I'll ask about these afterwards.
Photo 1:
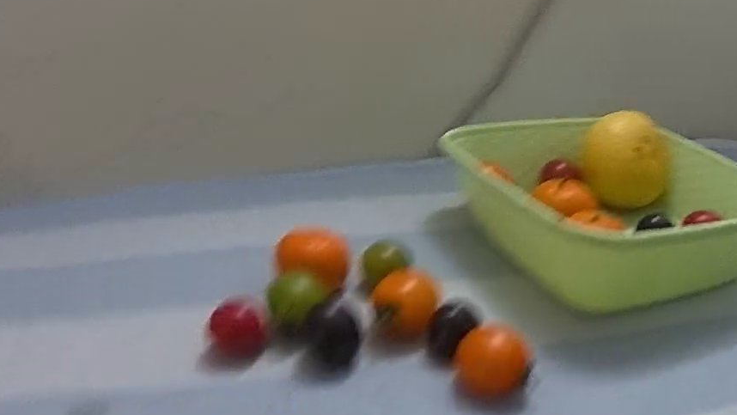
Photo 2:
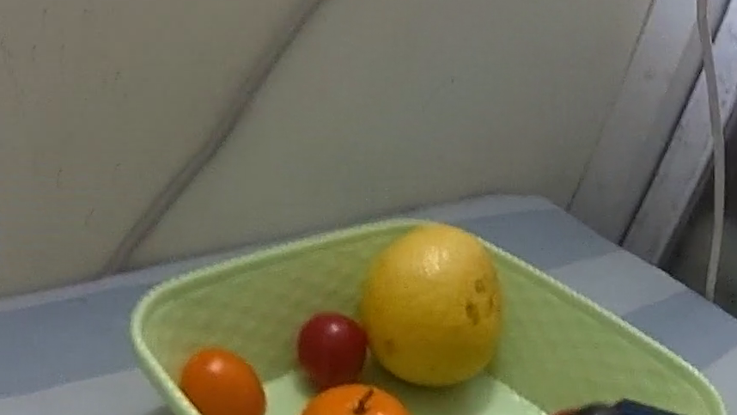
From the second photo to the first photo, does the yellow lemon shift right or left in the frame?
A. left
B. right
B. right
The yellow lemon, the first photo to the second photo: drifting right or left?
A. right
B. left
B. left
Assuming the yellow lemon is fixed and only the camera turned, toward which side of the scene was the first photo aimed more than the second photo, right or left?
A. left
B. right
A. left
